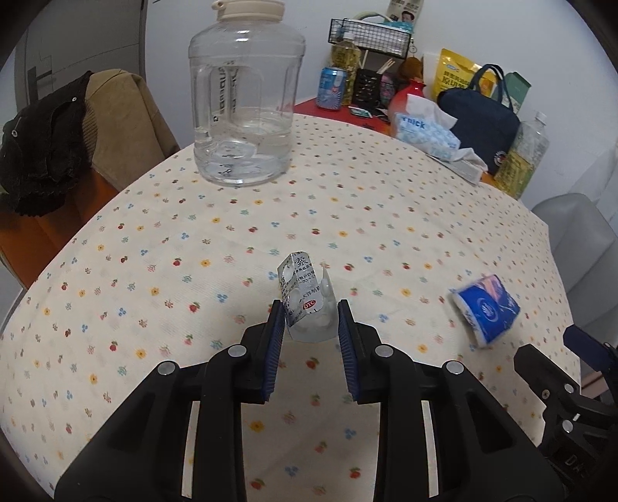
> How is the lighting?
Fairly even, soft indoor light
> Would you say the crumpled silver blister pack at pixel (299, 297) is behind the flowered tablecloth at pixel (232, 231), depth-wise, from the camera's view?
No.
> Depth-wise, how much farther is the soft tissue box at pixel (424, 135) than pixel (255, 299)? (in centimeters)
22.4 cm.
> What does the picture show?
A black gripper reaches over a table with a floral cloth, with a crumpled silvery wrapper between its jaws, a blue and white packet to the right, and a large clear jug and other household items farther back.
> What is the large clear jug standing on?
The table with the floral cloth
